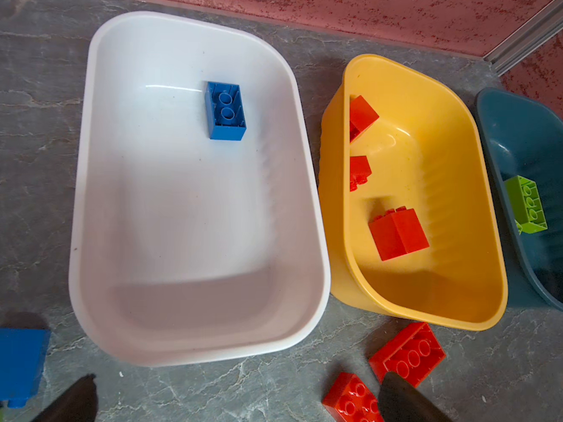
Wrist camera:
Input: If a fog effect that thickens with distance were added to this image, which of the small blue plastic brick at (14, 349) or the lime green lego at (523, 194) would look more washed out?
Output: the lime green lego
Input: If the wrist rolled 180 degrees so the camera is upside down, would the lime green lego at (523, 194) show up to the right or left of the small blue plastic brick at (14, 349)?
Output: left
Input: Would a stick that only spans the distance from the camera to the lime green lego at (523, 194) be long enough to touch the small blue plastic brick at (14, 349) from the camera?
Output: yes
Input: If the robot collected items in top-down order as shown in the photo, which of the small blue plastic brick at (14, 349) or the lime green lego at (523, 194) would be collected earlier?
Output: the lime green lego
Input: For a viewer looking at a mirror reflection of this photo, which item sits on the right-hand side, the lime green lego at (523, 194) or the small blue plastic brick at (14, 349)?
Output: the small blue plastic brick
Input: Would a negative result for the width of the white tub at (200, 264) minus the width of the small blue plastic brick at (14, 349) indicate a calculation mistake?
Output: yes
